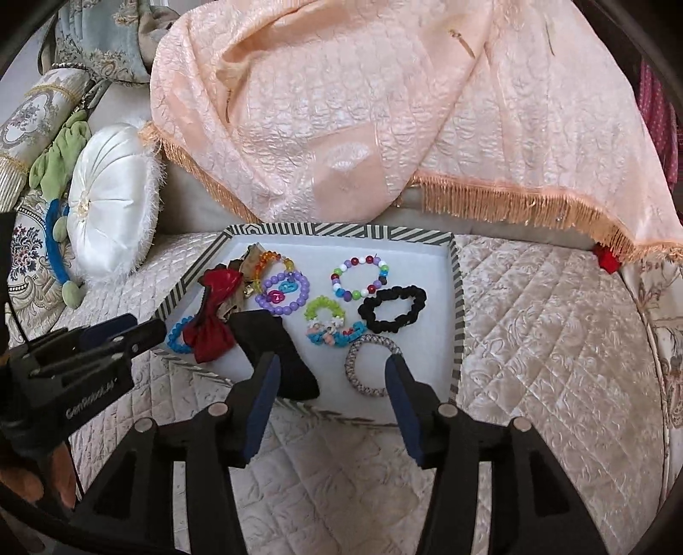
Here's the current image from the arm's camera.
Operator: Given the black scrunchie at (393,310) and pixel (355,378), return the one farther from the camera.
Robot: black scrunchie at (393,310)
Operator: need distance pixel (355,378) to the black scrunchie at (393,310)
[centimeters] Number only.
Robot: 8.4
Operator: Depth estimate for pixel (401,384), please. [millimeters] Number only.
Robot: 92
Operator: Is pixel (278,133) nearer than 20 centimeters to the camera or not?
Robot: Nope
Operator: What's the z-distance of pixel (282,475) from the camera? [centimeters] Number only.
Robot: 16.6
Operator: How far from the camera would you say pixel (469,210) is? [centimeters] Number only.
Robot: 29.5
